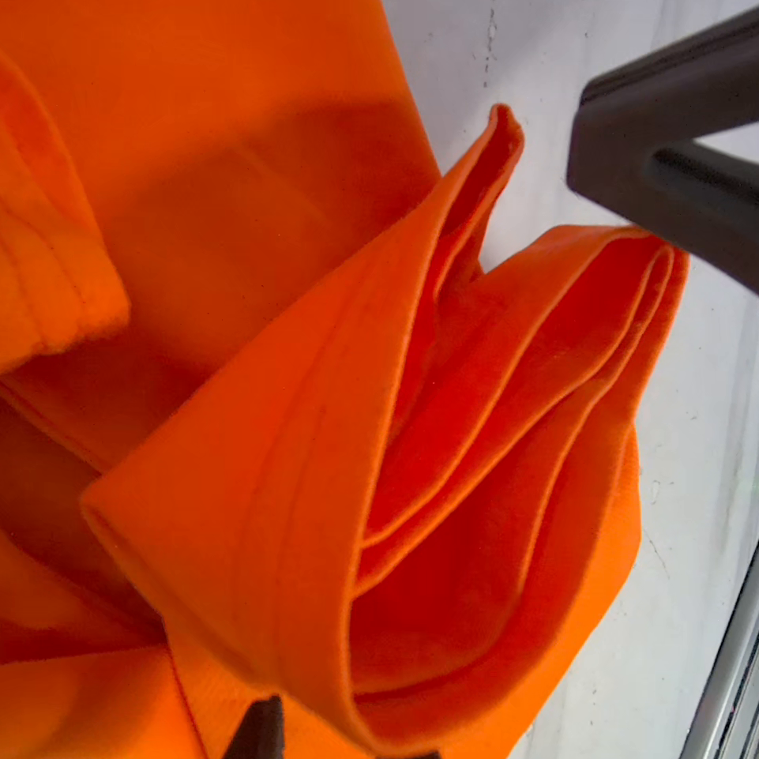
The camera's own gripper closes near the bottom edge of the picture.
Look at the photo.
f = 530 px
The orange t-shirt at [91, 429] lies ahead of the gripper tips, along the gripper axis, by 0.04 meters.
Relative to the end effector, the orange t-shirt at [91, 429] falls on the left.
